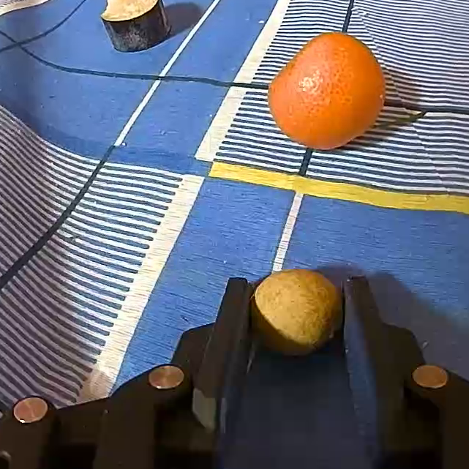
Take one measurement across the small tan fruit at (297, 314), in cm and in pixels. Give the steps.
Physical size ≈ 2.2 cm
Edge pixels: (297, 269), (297, 355)
Apparent size = 355 − 269 = 86 px
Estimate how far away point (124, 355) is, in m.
0.115
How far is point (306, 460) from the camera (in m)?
0.095
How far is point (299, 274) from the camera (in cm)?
11.2
